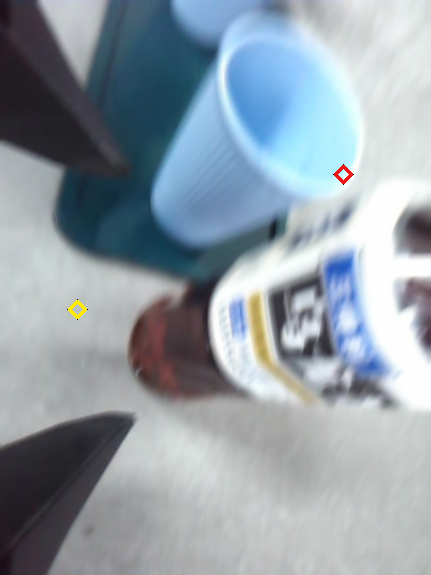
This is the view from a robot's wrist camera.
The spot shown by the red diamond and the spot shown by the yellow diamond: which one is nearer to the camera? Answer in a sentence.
From the camera's viewpoint, the closer of the spot shown by the red diamond and the spot shown by the yellow diamond is the spot shown by the red diamond.

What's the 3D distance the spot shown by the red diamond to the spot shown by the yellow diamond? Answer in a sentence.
The vector from the spot shown by the red diamond to the spot shown by the yellow diamond has a length of 6.3 in.

